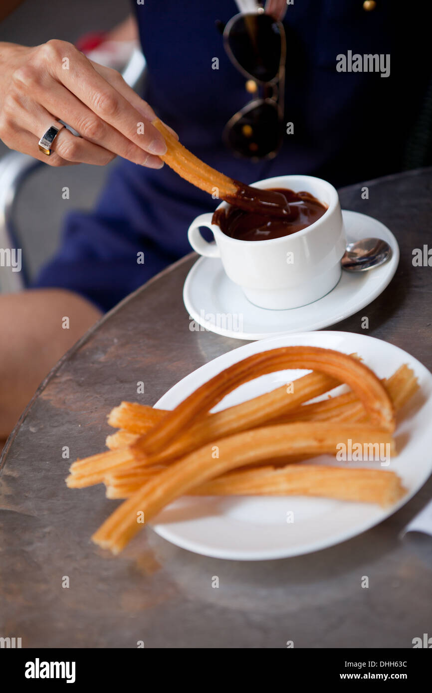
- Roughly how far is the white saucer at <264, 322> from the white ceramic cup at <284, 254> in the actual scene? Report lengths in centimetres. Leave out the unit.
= 5.4
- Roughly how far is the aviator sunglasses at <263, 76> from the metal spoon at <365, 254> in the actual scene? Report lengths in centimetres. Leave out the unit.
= 26.0
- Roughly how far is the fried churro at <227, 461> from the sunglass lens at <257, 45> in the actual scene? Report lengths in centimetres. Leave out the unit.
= 44.9
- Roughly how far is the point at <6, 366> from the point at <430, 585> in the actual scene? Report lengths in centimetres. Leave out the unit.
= 47.4
